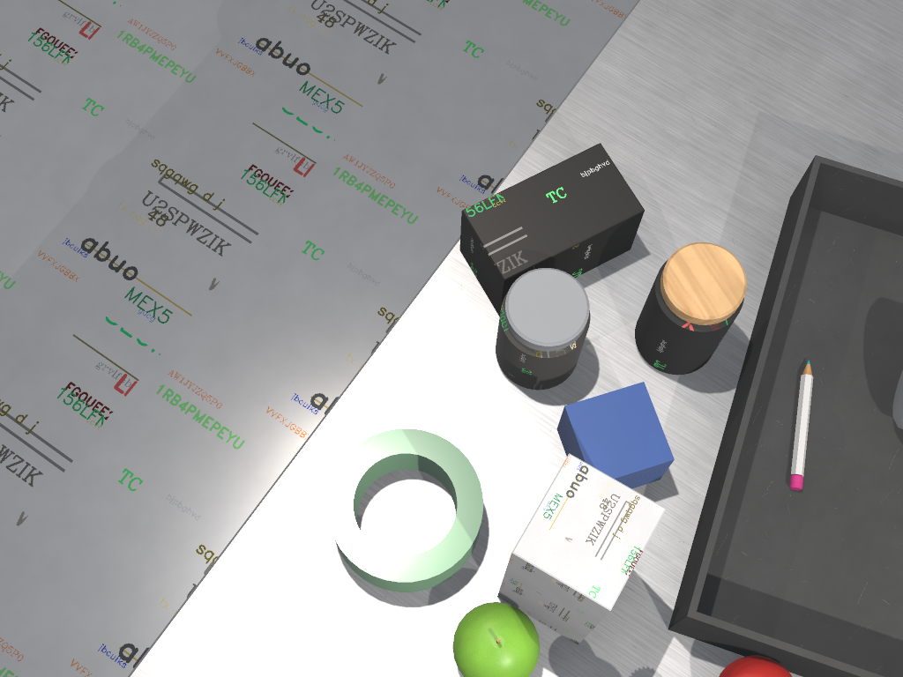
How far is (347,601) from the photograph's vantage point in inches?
37.03

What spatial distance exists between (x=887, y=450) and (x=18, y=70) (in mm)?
1386

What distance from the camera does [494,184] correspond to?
178.7 centimetres

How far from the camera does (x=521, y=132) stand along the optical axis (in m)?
1.816

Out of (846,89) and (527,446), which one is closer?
(527,446)

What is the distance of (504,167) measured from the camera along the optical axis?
5.896 feet

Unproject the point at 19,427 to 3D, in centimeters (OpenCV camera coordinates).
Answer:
(-57.0, 11.7, 165.6)

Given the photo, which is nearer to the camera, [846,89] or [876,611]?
[876,611]

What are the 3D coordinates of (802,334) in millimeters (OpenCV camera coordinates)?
(284, -3, 1015)

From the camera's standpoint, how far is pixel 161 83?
1836 mm

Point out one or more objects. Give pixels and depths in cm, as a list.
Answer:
- box (578, 549): 77.1 cm
- jar (542, 328): 90.7 cm

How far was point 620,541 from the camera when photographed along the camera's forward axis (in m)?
0.773

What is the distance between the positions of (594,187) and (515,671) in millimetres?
370

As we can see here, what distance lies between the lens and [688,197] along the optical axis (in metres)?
1.059

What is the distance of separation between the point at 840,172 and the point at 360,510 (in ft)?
1.514

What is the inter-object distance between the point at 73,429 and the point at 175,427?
0.133 m

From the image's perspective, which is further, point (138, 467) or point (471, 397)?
point (138, 467)

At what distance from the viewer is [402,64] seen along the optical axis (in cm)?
185.2
